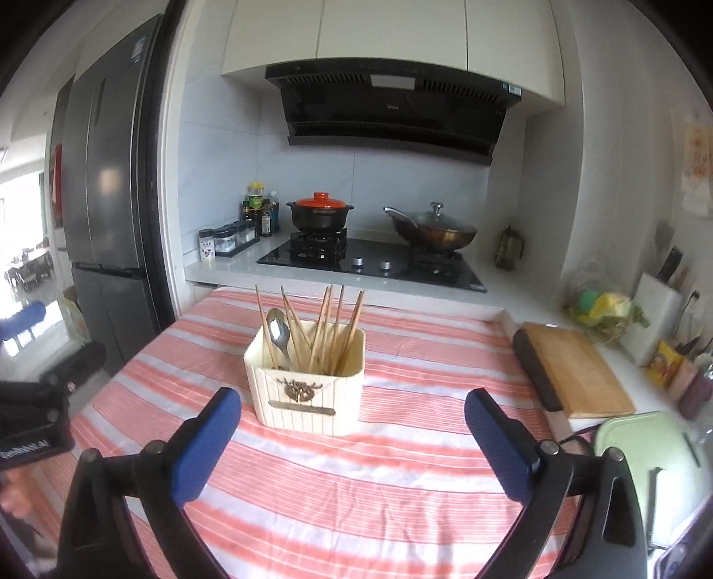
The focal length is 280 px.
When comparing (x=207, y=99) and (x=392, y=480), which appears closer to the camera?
(x=392, y=480)

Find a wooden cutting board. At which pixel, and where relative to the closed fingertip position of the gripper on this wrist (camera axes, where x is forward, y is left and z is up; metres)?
(575, 370), offset (0.281, -0.456, -0.091)

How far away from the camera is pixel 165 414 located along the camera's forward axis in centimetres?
35.7

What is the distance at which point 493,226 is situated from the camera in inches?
43.74

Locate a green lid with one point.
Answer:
(646, 450)

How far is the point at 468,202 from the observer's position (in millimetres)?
1094

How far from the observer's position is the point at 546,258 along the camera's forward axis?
792 mm

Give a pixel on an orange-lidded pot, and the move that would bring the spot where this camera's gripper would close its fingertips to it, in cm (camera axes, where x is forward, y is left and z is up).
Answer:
(319,214), offset (77.5, 11.3, 35.9)

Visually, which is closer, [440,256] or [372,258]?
[440,256]

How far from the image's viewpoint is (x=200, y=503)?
244mm

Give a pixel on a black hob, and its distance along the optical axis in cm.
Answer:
[370, 263], 91.7 cm

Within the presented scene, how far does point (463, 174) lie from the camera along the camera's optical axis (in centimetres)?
104.4

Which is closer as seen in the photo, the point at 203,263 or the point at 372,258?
the point at 203,263

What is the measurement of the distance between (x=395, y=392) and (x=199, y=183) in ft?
2.964

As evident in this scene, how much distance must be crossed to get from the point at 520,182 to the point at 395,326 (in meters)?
0.961

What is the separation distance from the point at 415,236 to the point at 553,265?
0.504 meters

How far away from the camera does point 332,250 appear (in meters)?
0.963

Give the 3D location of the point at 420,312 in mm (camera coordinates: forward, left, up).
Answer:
(738, -189, -14)

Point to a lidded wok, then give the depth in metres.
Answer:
(435,232), 0.812 metres

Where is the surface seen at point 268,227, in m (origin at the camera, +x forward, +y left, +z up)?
(1.165, 0.377, 0.365)

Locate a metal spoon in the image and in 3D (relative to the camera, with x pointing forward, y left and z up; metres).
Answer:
(279, 332), at (0.418, 0.113, -0.039)

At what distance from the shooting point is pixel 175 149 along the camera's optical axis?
603 millimetres

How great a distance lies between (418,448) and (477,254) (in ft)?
3.494
